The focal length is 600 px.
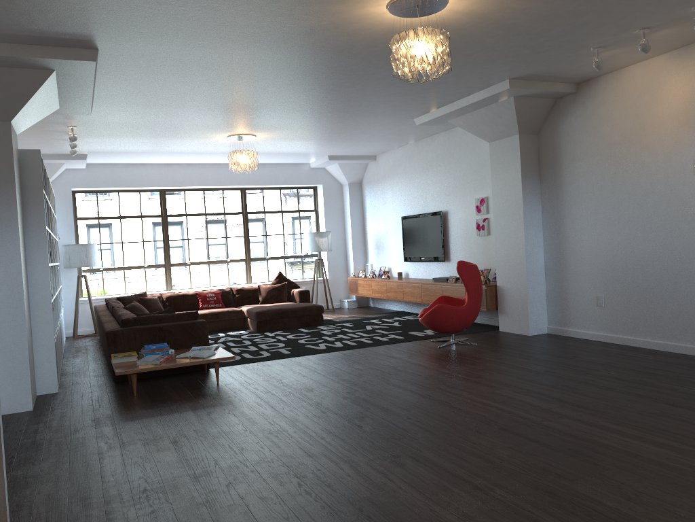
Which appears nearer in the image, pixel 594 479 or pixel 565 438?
pixel 594 479

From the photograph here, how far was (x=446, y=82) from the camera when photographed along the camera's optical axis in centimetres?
658

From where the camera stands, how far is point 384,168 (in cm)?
1147

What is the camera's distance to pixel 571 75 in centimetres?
659

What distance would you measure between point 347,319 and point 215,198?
3722mm

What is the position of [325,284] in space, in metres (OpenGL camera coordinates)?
(-0.44, -0.47, -12.11)

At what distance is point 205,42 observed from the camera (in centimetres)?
487

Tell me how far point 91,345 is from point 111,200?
3106mm

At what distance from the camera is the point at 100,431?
4.55 meters

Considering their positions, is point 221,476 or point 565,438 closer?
point 221,476

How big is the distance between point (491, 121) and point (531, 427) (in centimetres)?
472

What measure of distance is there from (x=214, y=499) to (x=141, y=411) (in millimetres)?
2153

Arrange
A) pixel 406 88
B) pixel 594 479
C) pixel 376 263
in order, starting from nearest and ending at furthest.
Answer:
pixel 594 479 < pixel 406 88 < pixel 376 263

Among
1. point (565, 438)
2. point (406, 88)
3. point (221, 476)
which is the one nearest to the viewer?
point (221, 476)

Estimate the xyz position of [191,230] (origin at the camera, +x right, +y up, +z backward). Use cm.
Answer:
(-302, 58, -1163)

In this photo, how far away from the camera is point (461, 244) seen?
9.35 meters

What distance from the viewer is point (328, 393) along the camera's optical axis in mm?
5266

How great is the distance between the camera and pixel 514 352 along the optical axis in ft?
21.7

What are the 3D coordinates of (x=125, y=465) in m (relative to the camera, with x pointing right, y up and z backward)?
(-1.38, -1.28, -3.75)

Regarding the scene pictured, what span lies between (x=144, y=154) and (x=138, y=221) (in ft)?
5.53

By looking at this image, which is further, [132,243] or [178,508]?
[132,243]

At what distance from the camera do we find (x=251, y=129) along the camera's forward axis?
8469 millimetres

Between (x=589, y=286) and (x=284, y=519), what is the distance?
5323 mm
